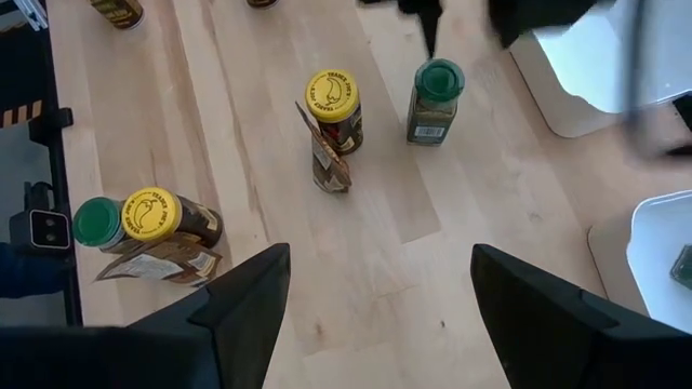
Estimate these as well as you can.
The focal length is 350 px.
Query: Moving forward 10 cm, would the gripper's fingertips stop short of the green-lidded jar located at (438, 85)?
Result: Yes
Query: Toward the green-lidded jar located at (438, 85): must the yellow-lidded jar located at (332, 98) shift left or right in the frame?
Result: Right
